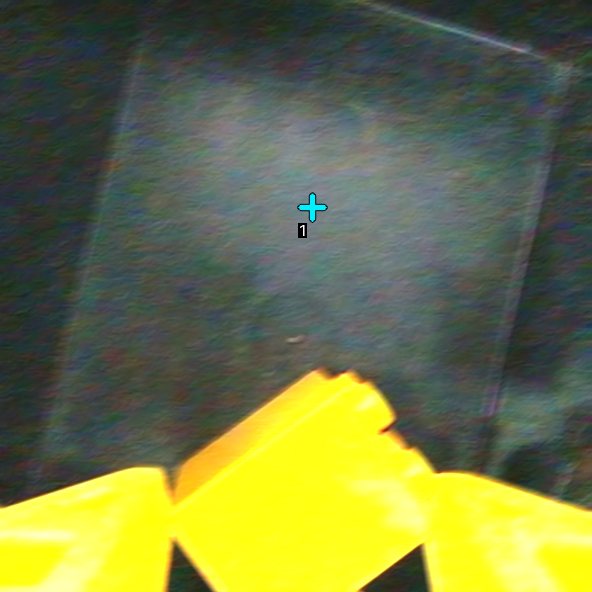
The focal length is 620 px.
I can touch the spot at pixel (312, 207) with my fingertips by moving 0.2 cm right, 2.5 cm up and 6.4 cm forward.
